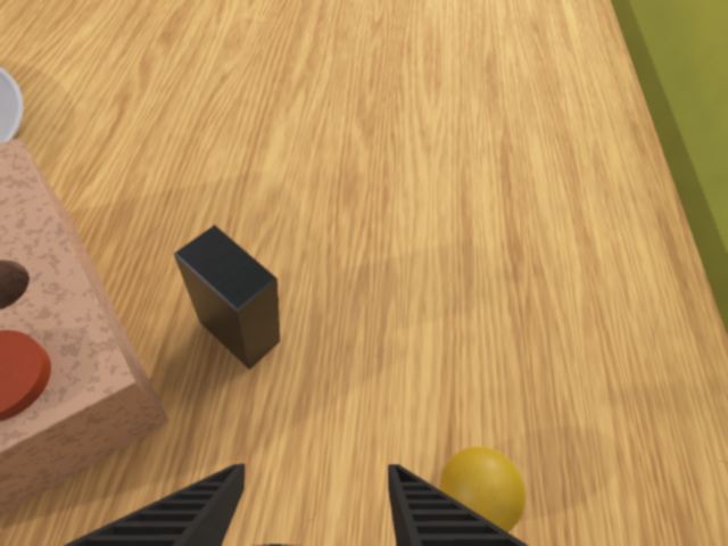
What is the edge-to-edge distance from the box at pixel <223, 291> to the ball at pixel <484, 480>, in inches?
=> about 4.6 inches
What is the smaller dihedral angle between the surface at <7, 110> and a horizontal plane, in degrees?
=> about 21°
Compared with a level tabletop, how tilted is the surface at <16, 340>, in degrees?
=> about 0°
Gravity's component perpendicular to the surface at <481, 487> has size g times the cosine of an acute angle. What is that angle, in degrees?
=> about 20°
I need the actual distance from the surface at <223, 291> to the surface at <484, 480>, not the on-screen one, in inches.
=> about 6.0 inches
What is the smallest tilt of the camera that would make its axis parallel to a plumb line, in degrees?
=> about 32°
